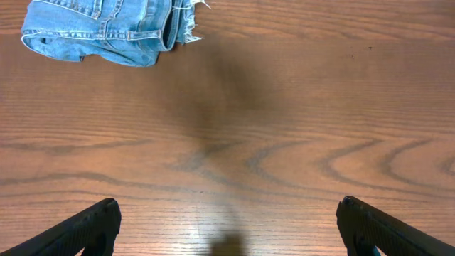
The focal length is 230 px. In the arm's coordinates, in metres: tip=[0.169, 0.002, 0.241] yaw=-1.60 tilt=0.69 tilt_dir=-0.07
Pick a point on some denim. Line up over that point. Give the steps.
Denim: at (122, 30)
Going straight down, the gripper lands at: (222, 190)
Error right in the image ≈ -0.147 m
Error up in the image ≈ 0.221 m
Image right, in the arm's axes = (cos(yaw), sin(yaw)) = (cos(-1.60), sin(-1.60)) = (-0.029, -1.000)
Image up, in the arm's axes = (-sin(yaw), cos(yaw)) = (1.000, -0.029)
Move = error right × image right + error up × image up = -0.147 × (-0.029, -1.000) + 0.221 × (1.000, -0.029) = (0.225, 0.141) m
Goal = tip + move = (0.169, 0.002) + (0.225, 0.141) = (0.394, 0.143) m
Length of the move = √(0.225² + 0.141²) = 0.266 m
Lined up already (within 0.02 m)? 0.266 ≥ 0.02, so no
